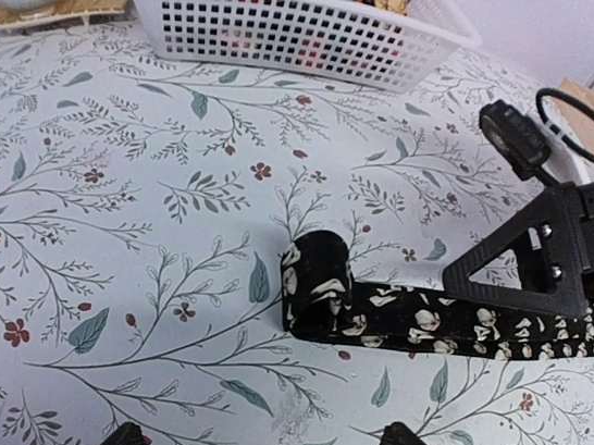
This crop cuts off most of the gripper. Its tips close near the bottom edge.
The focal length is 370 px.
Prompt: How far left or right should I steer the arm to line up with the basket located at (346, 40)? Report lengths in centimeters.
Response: Right 7.4 centimeters.

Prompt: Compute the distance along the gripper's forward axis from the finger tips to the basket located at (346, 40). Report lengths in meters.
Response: 0.283 meters.

